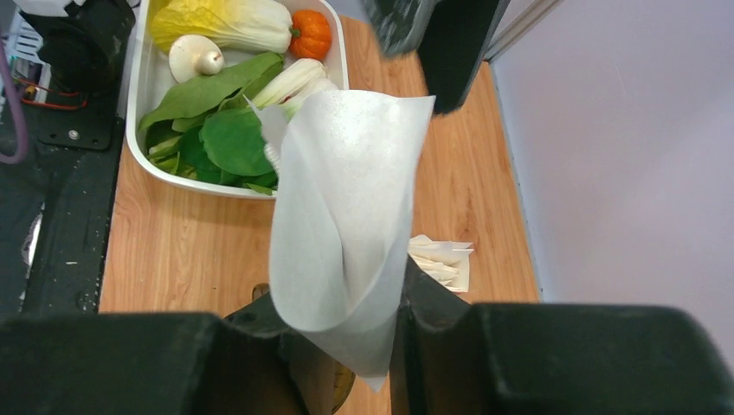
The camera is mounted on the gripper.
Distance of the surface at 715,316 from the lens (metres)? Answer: Around 0.501 metres.
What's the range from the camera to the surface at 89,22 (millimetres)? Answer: I'd estimate 361 millimetres.
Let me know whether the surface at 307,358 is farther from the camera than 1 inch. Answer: Yes
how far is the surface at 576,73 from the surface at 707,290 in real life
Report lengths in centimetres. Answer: Somewhere around 42.6 centimetres.
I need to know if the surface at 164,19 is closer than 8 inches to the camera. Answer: No
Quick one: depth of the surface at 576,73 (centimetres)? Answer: Maybe 70.9 centimetres.
